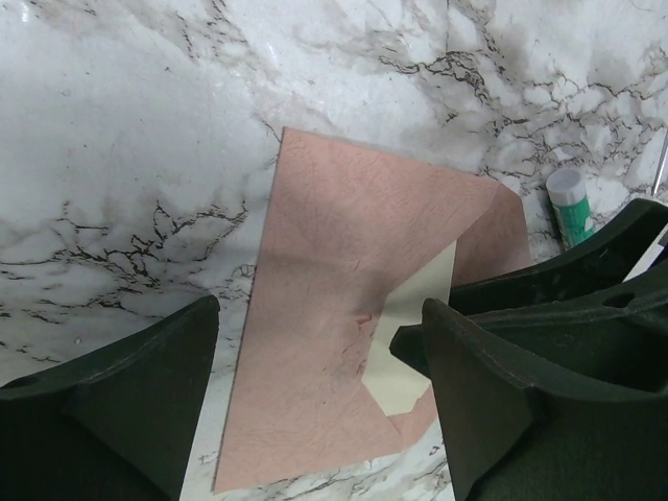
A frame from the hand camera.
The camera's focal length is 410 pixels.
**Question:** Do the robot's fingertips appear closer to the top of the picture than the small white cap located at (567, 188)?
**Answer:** no

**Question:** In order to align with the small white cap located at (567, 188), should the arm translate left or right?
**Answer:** right

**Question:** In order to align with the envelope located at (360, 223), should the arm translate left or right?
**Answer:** right

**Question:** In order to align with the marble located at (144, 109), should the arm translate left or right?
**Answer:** left

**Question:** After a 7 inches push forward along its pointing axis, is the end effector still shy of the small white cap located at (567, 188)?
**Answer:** no

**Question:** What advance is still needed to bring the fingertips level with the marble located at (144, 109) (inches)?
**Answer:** 1.1

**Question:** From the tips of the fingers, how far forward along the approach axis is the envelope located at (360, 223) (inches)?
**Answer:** 1.7

